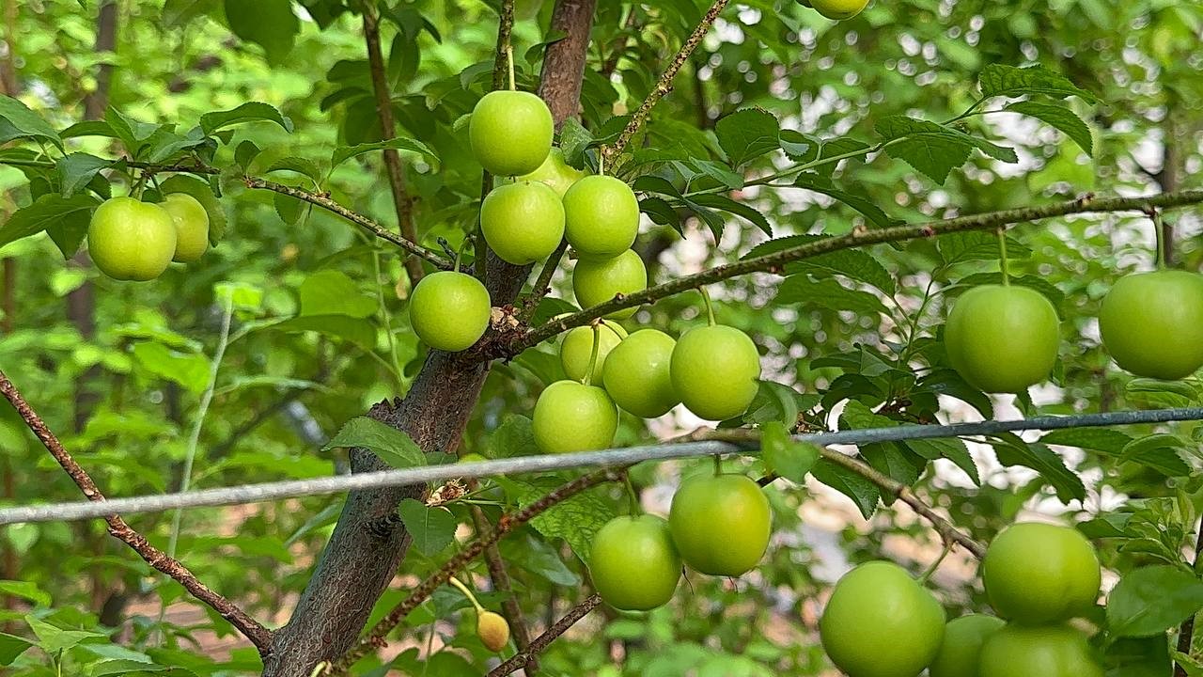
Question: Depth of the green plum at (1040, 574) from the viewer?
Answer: About 43.1 centimetres

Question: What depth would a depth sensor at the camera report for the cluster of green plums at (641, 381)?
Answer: About 54.8 centimetres

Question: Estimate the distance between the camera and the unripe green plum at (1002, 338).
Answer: About 45.7 centimetres

